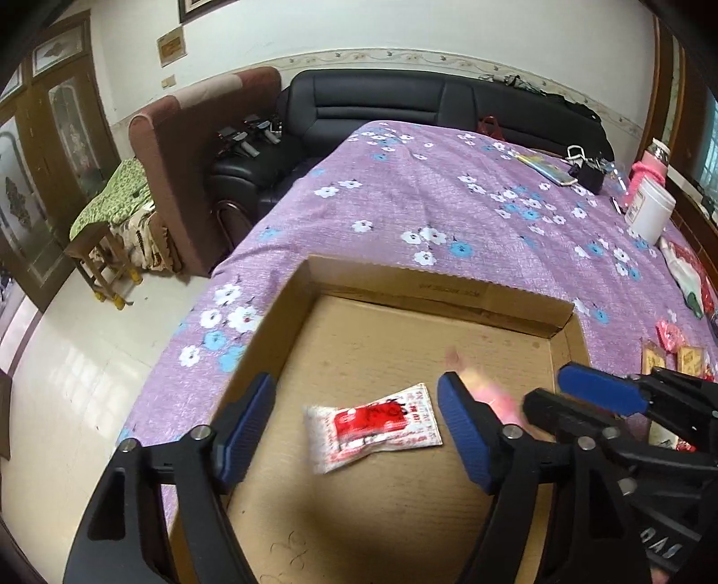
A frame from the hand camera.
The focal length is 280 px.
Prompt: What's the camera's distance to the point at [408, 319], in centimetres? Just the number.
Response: 19.9

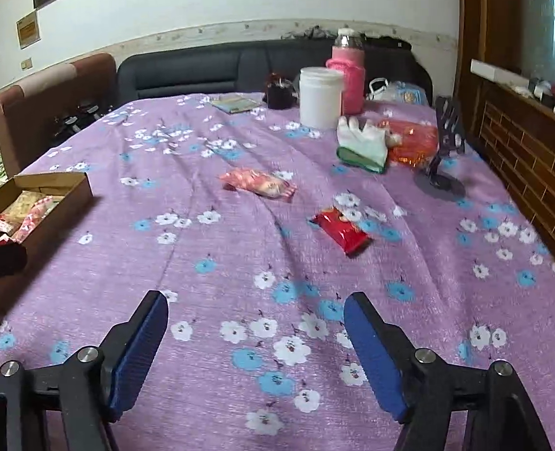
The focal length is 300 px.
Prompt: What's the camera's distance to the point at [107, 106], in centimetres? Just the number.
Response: 148.8

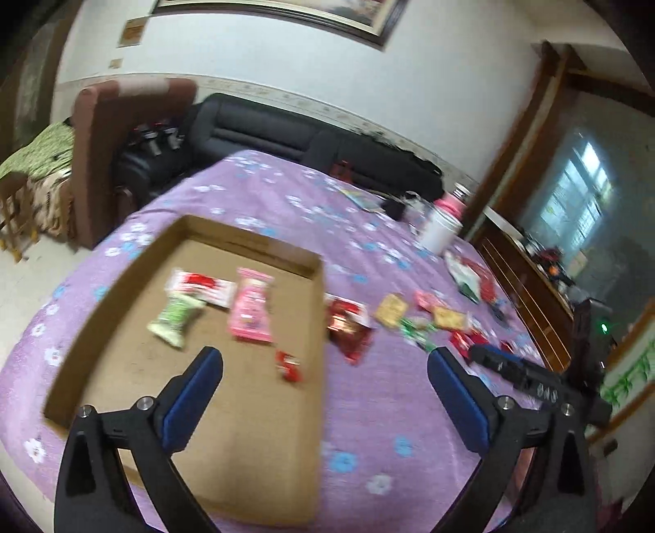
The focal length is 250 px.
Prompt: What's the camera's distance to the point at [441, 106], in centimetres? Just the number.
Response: 142.2

